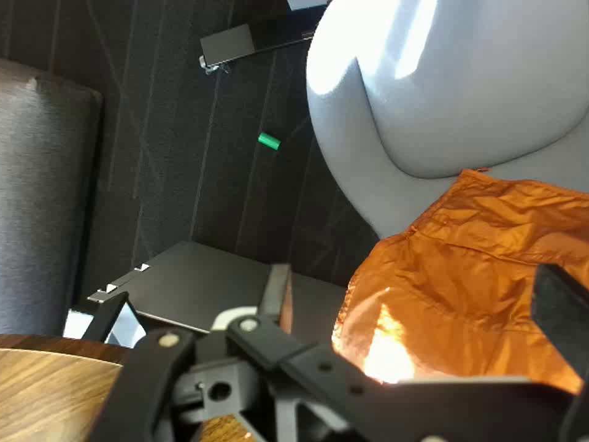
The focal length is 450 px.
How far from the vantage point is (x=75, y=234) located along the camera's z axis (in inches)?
51.40

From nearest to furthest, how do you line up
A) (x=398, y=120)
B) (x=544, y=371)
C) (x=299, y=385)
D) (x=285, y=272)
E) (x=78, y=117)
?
(x=299, y=385) → (x=285, y=272) → (x=544, y=371) → (x=398, y=120) → (x=78, y=117)

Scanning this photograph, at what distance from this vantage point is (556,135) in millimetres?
902

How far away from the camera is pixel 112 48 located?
1360 mm

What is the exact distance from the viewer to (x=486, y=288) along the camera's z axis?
0.664 m

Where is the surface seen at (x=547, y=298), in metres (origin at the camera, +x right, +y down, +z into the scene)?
(0.084, 0.026, 0.144)

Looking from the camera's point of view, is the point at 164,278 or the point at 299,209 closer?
the point at 164,278

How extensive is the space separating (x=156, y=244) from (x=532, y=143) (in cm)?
110.9

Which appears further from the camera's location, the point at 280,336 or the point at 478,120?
the point at 478,120

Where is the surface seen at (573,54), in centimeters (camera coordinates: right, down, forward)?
(55.3, -32.9, 85.5)

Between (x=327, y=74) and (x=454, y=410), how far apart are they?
89.5cm

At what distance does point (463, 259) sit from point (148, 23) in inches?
44.08

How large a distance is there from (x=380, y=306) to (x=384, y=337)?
5.0 centimetres

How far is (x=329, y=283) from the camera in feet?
4.728

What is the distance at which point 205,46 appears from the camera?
1282 millimetres

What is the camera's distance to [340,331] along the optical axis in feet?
2.517

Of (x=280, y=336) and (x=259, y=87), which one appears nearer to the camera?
(x=280, y=336)

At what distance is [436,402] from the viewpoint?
0.087m

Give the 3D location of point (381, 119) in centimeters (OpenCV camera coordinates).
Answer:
(18.4, -21.4, 93.6)

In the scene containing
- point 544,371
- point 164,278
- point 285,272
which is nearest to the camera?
point 285,272

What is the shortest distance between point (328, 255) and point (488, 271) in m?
0.756

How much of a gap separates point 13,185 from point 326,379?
1.191 meters

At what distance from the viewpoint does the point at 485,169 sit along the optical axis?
36.81 inches
